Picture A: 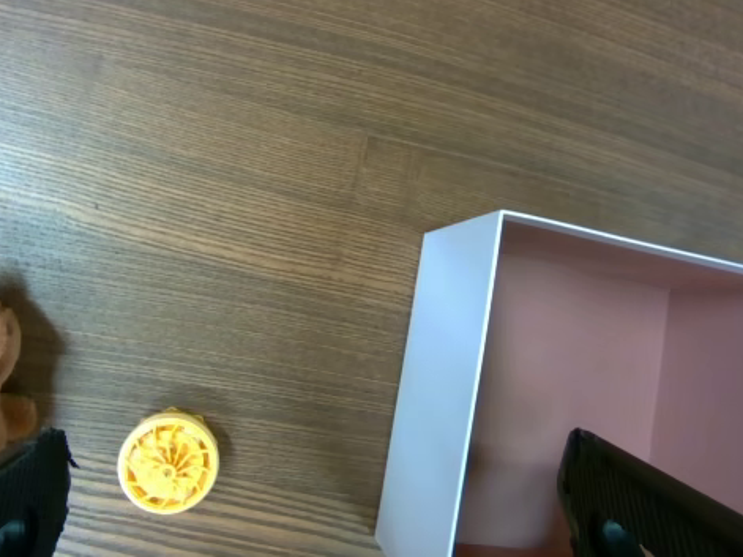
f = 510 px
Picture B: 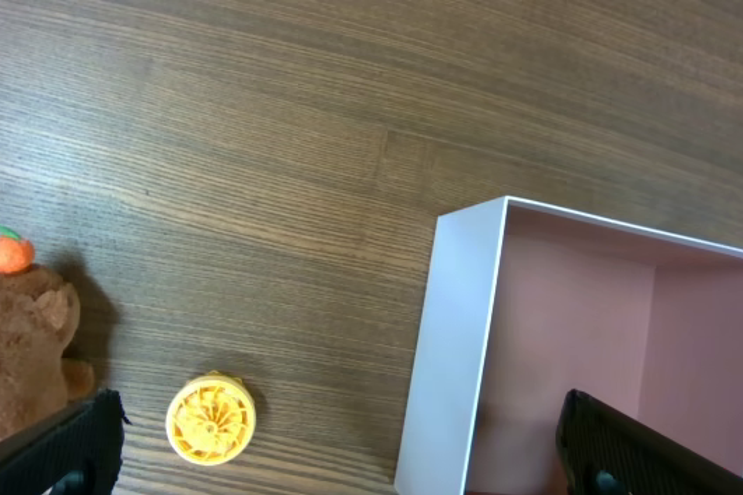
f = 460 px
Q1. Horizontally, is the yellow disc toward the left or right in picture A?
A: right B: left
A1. B: left

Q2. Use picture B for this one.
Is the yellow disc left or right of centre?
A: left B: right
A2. A: left

